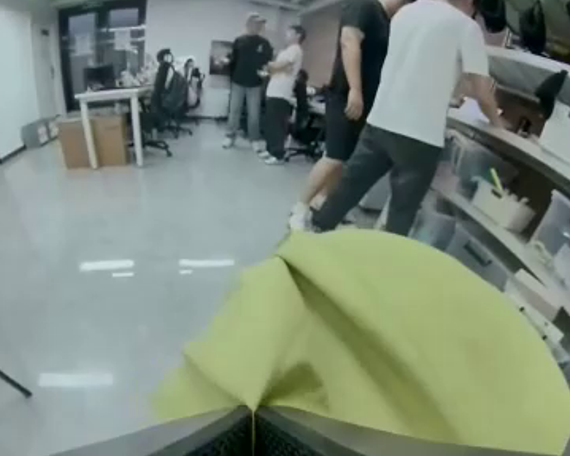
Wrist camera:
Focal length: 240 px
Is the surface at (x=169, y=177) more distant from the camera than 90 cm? yep
